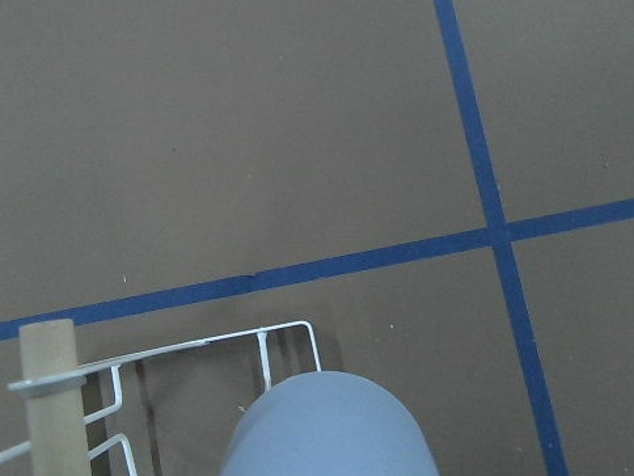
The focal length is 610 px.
The depth of the point at 60,28 is 0.35 meters.
The depth of the point at 594,252 is 0.33 meters.
The depth of the point at 624,401 is 0.32 meters.
The depth of the point at 305,316 is 0.33 meters.
